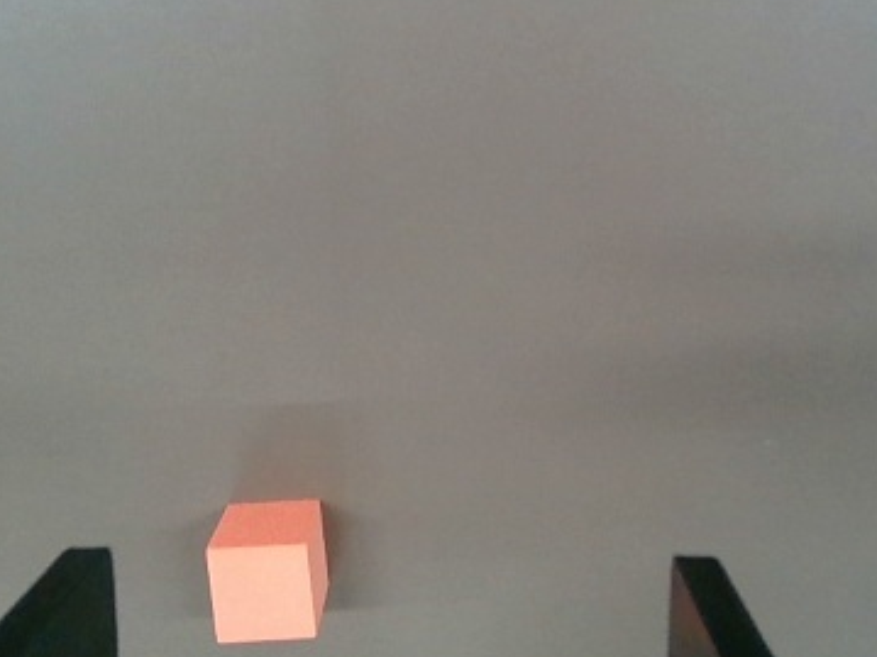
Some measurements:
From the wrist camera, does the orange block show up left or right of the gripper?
left

